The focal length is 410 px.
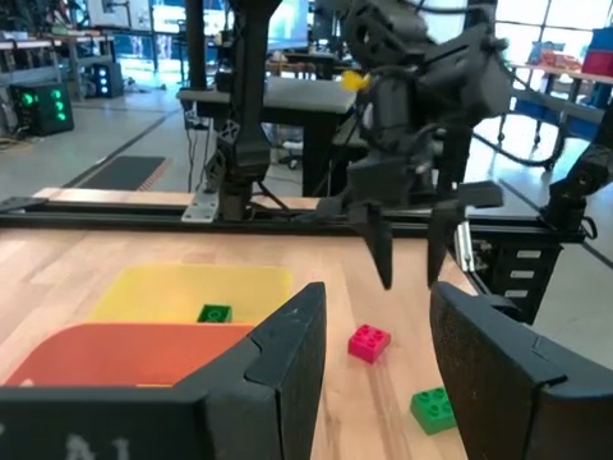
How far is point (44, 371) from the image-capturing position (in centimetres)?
33.4

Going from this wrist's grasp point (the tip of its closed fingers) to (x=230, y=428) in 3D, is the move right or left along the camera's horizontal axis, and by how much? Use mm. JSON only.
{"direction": "left", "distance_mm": 27}

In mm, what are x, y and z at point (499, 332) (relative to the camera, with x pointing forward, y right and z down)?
(72, 35, 19)

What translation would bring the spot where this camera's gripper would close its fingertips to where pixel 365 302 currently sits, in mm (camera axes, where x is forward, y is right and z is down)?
(438, 61, 76)

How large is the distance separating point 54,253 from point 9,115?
15.125 ft

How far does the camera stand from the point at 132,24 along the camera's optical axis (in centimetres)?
515.5

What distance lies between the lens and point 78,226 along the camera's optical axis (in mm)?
693

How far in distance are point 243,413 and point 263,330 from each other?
31mm

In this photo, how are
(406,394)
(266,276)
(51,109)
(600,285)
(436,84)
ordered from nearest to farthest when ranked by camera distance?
(436,84)
(406,394)
(266,276)
(600,285)
(51,109)

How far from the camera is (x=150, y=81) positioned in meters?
5.631

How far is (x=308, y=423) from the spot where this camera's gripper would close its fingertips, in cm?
3.7

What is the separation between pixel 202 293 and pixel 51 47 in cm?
544.5

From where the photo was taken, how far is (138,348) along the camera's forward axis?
0.367 metres

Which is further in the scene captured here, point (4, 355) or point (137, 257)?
point (137, 257)

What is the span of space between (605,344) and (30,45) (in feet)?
17.677

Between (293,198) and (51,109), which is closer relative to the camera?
(293,198)

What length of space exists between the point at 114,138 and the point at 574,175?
4437 mm

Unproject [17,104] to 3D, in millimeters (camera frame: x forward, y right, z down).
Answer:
(4232, -2800, -1223)

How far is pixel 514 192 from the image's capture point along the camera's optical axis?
10.756 ft

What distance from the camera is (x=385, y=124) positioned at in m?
0.375

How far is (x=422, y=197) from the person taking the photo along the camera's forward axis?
0.380 meters

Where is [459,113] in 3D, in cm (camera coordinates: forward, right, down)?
(34.6, 13.1, -10.0)

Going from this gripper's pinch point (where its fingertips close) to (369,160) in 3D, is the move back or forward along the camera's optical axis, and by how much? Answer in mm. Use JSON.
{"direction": "forward", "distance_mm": 250}

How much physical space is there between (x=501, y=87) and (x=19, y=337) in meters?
0.538

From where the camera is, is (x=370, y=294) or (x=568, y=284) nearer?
(x=370, y=294)

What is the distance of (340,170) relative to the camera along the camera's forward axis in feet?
3.719

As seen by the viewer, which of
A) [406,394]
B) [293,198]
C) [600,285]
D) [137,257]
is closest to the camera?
[406,394]
